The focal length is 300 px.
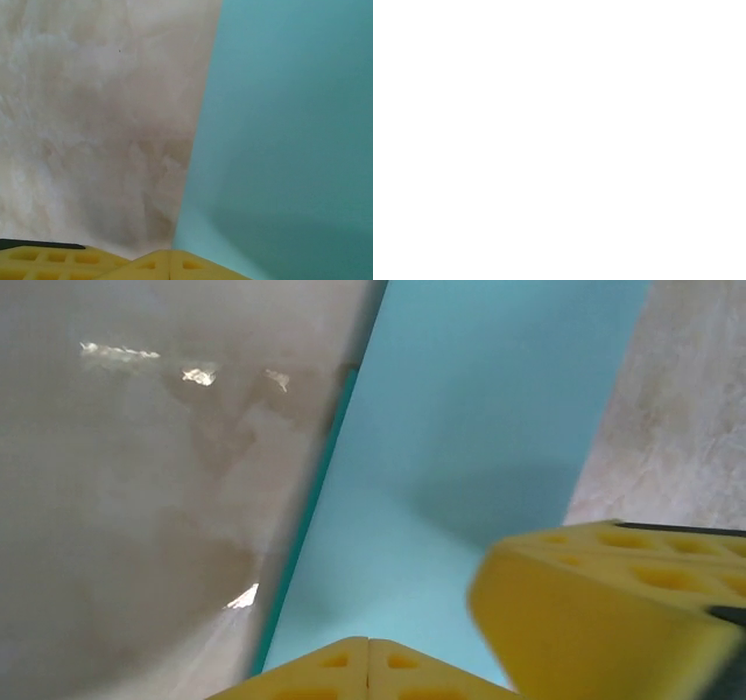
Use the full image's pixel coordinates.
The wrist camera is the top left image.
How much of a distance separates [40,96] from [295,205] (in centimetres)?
16.9

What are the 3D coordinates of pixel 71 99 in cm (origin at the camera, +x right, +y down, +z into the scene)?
(-6.8, -2.4, 17.0)

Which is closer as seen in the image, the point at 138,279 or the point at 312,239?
the point at 138,279

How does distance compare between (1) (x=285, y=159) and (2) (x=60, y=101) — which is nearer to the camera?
(1) (x=285, y=159)

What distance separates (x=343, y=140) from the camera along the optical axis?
0.09 m

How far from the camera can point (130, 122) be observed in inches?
5.64

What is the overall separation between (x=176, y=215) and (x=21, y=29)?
0.17 m

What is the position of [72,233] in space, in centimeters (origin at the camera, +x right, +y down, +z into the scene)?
(-7.5, 6.2, 18.8)

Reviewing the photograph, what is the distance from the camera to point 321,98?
9.3 centimetres

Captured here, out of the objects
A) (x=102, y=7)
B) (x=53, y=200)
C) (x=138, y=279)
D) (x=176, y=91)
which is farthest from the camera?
(x=53, y=200)

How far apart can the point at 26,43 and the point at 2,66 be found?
4.3 centimetres

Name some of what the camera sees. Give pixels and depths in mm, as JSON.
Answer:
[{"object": "paper", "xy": [305, 121], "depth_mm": 97}]

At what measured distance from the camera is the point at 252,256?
0.11m

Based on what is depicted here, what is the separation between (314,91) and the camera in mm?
94

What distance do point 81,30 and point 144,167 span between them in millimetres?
83

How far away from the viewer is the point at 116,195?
15.6 cm

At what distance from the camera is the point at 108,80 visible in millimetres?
150

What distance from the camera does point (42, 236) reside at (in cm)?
21.5
